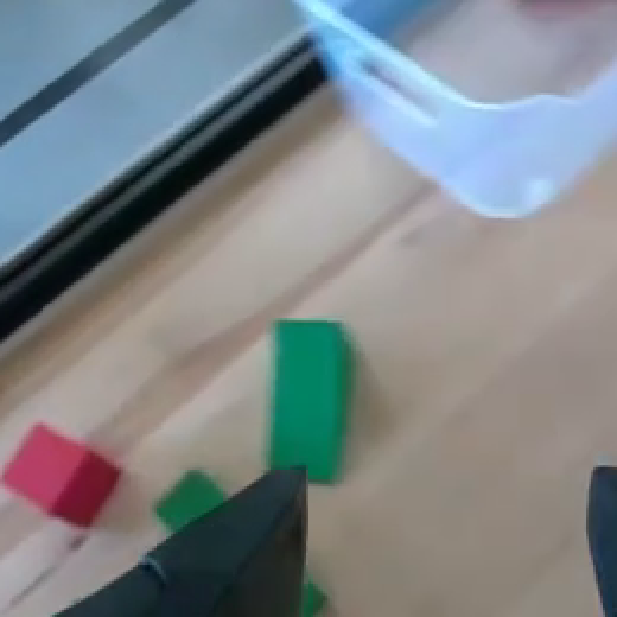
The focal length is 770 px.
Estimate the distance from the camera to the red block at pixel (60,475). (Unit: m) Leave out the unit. 0.305
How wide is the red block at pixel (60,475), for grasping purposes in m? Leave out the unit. 0.039
